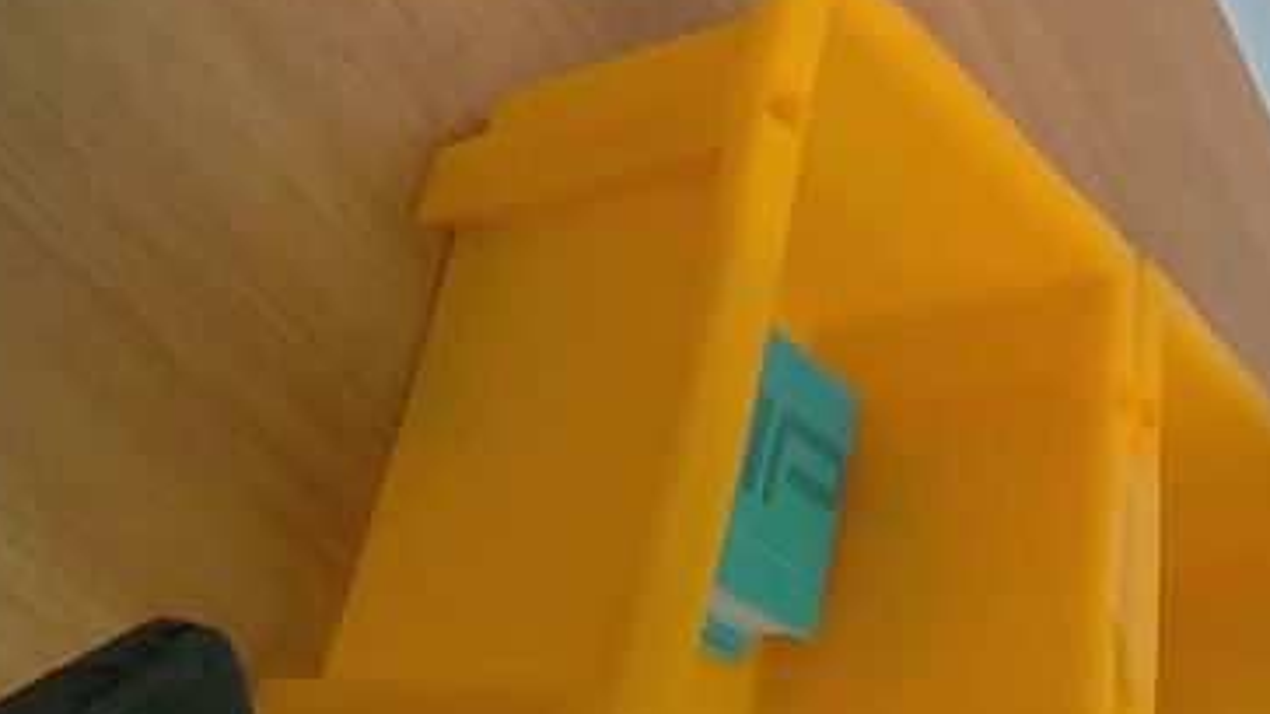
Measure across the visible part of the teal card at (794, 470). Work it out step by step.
Actual span ~ 5.6 cm
Edges: (758, 637), (818, 360)
Span in the image = sqrt((818 - 758)**2 + (637 - 360)**2) = 283 px
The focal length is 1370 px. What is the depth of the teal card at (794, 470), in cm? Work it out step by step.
Depth = focal length * actual span / span in the image = 1370 * 5.6 / 283 = 27.1 cm
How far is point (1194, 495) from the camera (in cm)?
35.8
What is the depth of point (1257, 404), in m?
0.323
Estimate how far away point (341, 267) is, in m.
0.220
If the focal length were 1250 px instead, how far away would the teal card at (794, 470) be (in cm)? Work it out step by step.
Depth = focal length * actual span / span in the image = 1250 * 5.6 / 283 = 24.7 cm
